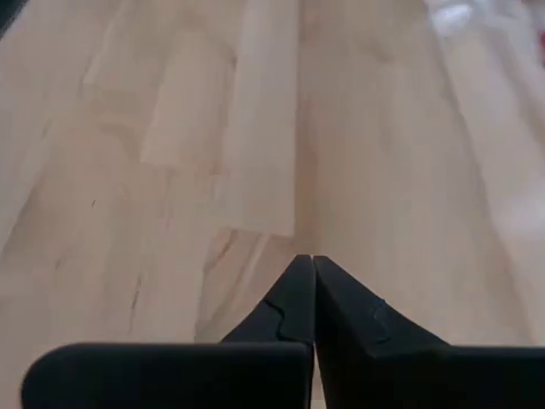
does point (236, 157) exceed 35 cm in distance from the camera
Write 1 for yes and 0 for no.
0
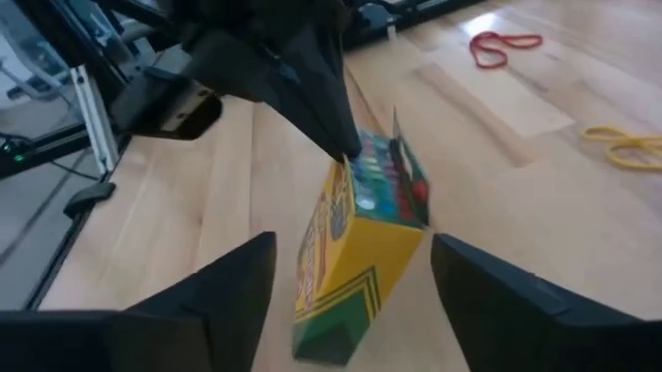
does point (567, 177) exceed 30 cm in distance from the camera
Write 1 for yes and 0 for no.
0
